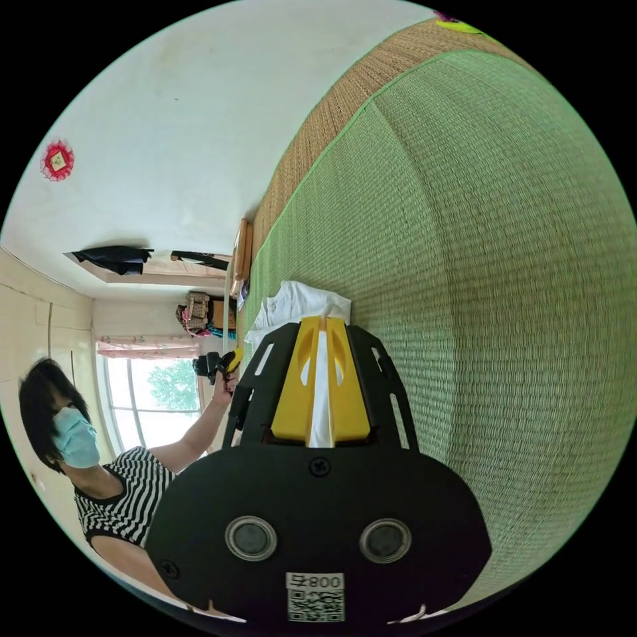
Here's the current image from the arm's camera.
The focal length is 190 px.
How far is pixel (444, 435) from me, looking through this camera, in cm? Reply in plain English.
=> In camera coordinates, pixel (444, 435) has a depth of 11.5 cm.
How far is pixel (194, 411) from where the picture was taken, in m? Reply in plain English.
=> Relative to the camera, pixel (194, 411) sits at a depth of 2.852 m.
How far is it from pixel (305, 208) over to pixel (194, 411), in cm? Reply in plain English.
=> Measured in 3D, the distance from pixel (305, 208) to pixel (194, 411) is 390.8 cm.
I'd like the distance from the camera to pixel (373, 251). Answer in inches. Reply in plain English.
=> The camera sees pixel (373, 251) at a depth of 7.8 in.
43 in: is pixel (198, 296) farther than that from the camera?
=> yes
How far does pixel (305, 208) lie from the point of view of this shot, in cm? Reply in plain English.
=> Measured from the camera, pixel (305, 208) is 35.5 cm away.
